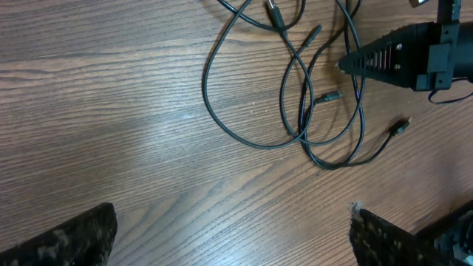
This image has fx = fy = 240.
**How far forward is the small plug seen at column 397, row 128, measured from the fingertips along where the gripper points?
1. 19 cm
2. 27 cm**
2

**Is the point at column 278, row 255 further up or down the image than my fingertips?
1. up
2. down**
2

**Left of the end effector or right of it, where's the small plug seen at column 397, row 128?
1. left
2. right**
2

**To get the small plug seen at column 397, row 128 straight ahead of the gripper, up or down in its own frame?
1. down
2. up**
1

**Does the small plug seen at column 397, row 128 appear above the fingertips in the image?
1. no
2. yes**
2

